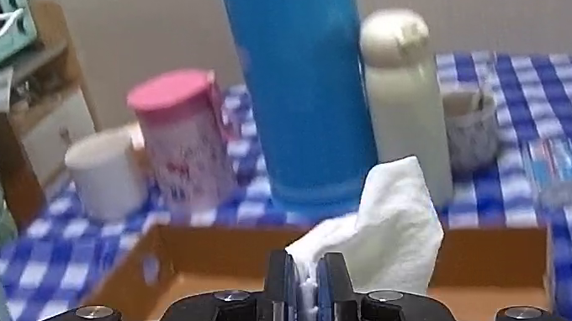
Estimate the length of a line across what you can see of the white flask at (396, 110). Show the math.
Real size ≈ 6.4 cm
Edge pixels: (371, 115), (441, 103)
Size in the image = √((441 − 371)² + (115 − 103)²) = 71 px
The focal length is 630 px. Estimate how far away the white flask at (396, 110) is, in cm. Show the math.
Depth = focal length × real size / size in the image = 630 × 6.4 / 71 = 56.8 cm
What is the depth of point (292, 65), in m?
0.57
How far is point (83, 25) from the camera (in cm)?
145.1
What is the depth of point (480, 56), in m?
0.92
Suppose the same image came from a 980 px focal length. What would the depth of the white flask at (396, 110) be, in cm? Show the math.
Depth = focal length × real size / size in the image = 980 × 6.4 / 71 = 88.3 cm
